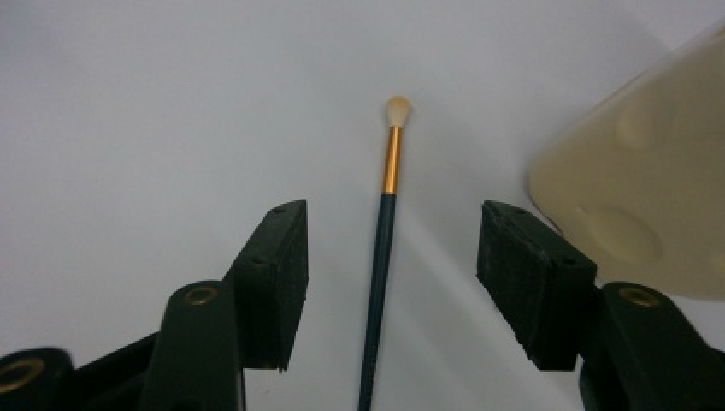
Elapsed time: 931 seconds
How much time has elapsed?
The elapsed time is 931 seconds.

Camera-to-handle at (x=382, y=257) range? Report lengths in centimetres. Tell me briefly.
17.5 centimeters.

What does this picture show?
It shows a slim brush lying on a white surface between the black jaws of a gripper, with a cream-coloured object to the right.

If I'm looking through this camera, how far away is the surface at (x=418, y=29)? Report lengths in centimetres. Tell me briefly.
Maybe 20.4 centimeters.

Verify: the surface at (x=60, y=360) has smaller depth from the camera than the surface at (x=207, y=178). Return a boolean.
true

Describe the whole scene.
A thin brush with a dark handle, a gold-coloured metal band and pale bristles lies on a plain white surface between two black gripper jaws. On the right, partly out of view, is a cream-coloured rounded object with shallow round dents in its side.

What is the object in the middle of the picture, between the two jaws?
A thin brush

